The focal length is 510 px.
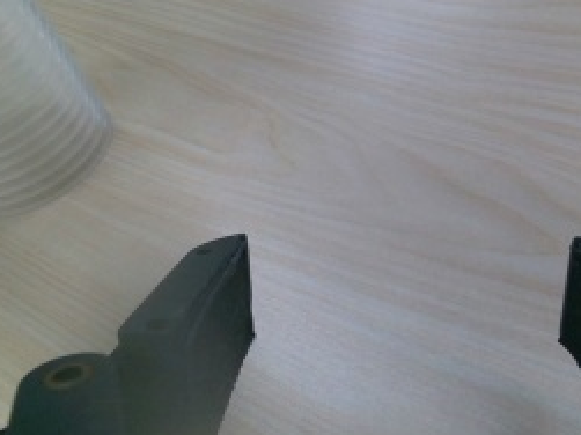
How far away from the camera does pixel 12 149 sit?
7.46 inches

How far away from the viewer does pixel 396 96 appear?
0.663 ft

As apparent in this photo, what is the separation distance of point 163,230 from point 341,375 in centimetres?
8.5

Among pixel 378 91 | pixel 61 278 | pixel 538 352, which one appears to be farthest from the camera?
pixel 378 91

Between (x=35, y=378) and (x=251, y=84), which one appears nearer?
(x=35, y=378)

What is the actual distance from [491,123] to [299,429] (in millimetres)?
127

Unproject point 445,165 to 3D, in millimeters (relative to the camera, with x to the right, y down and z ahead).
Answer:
(55, -19, 175)

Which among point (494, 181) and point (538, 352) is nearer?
point (538, 352)

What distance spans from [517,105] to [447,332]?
9.9 cm

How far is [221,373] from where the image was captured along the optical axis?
88 mm

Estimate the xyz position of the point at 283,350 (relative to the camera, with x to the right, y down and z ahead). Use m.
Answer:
(-0.002, 0.039, 0.146)

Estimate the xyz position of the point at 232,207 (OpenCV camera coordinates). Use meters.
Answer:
(-0.020, -0.004, 0.185)

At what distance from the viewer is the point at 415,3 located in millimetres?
239

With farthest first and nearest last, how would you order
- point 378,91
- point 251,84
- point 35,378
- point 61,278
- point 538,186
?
point 251,84 → point 378,91 → point 61,278 → point 538,186 → point 35,378

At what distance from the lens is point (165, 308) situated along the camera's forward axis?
0.078 metres

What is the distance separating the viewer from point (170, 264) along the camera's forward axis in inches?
6.91

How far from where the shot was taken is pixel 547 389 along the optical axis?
121 millimetres

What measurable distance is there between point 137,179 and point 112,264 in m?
0.039

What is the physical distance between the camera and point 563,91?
0.603ft

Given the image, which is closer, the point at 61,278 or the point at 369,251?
the point at 369,251

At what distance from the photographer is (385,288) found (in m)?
0.151

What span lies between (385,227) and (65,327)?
0.107m

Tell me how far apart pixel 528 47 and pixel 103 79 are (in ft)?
0.636
